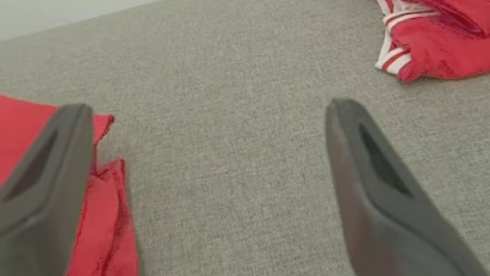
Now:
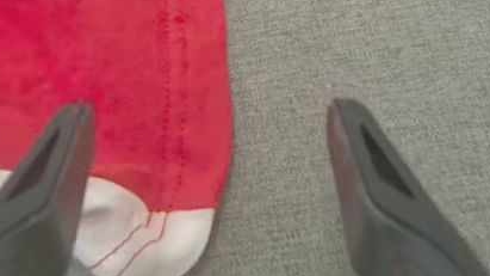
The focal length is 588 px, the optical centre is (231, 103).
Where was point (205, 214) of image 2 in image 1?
out of view
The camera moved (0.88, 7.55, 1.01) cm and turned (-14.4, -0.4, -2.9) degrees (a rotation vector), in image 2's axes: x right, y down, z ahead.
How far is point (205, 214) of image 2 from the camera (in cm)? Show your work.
Match in image 1: out of view, so can't triangulate
Depth: about 14.1 cm
